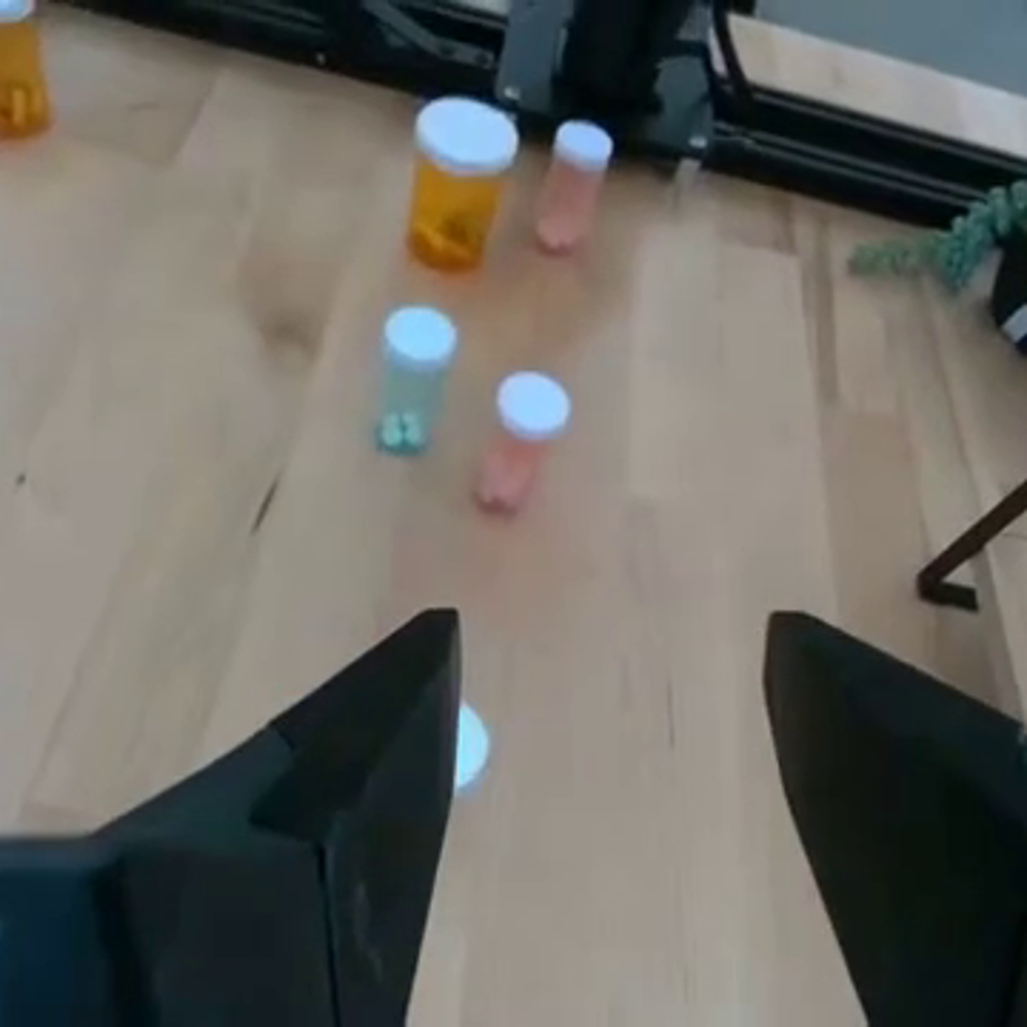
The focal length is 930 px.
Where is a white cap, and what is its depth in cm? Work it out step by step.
Position in the image: (466, 141)
Edge pixels: (417, 136), (517, 136)
Apparent span = 517 - 417 = 100 px
True span ~ 4.5 cm
Depth = focal length * true span / apparent span = 930 * 4.5 / 100 = 41.9 cm
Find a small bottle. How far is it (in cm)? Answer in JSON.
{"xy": [532, 397], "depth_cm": 33.5}
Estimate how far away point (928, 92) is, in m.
0.64
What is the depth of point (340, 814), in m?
0.06
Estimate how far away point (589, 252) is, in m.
0.48
